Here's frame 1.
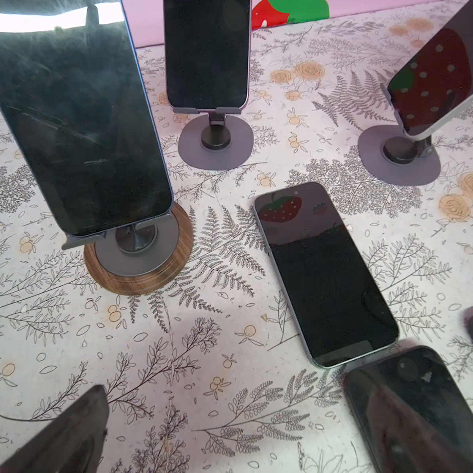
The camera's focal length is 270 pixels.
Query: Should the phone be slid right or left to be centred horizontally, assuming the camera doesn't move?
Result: Left.
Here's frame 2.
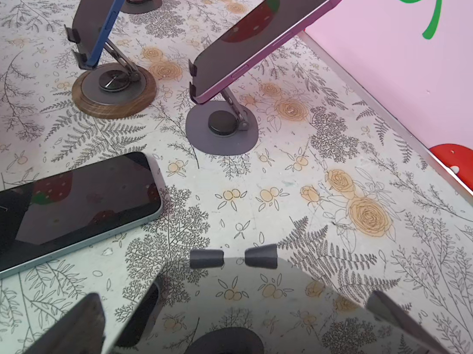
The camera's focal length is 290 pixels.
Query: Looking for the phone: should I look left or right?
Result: Left.
